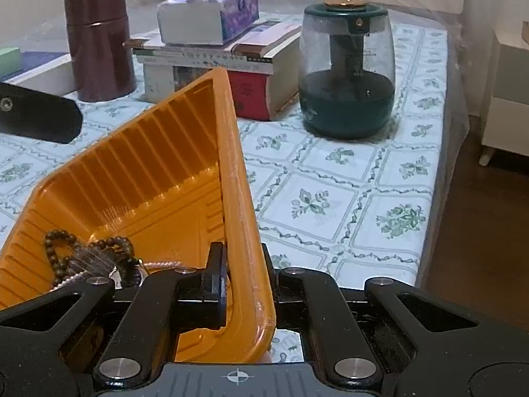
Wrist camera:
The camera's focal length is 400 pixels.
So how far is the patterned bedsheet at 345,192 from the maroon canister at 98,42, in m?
They're about 0.462 meters apart.

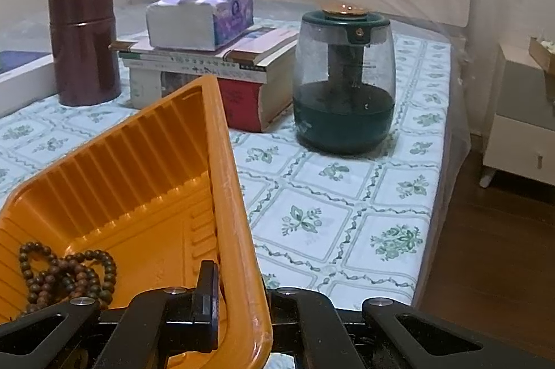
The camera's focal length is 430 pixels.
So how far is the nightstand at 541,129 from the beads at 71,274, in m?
They're about 1.410 meters apart.

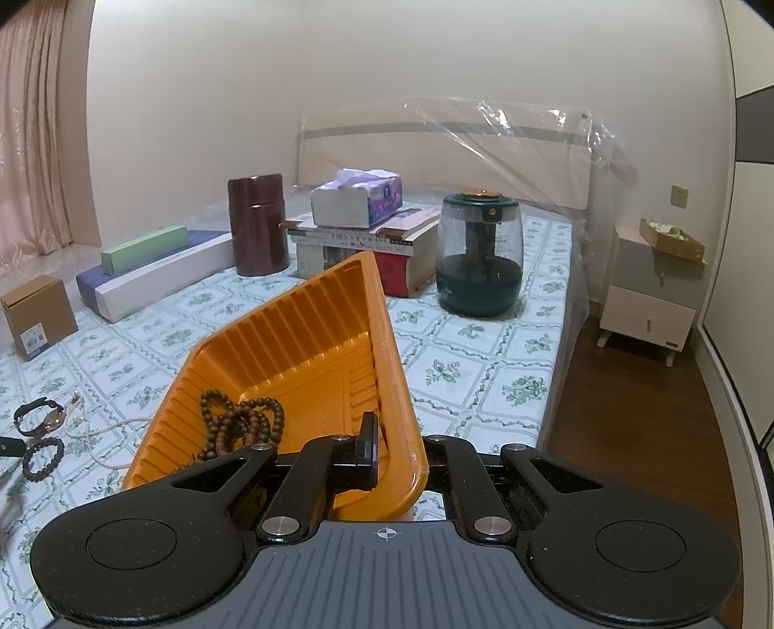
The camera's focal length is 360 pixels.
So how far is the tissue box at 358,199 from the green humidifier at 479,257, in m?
They're about 0.185 meters apart.

